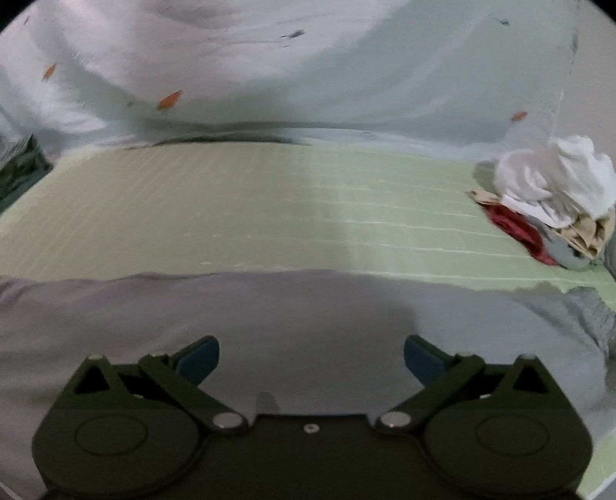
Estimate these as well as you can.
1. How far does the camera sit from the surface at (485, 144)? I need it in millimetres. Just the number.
588
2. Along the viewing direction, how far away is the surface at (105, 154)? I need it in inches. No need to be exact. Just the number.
20
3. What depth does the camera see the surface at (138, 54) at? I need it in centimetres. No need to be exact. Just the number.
39
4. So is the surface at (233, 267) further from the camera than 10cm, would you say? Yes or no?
Yes.
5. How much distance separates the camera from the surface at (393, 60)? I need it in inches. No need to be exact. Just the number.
17
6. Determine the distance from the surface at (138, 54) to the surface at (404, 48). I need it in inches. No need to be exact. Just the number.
22
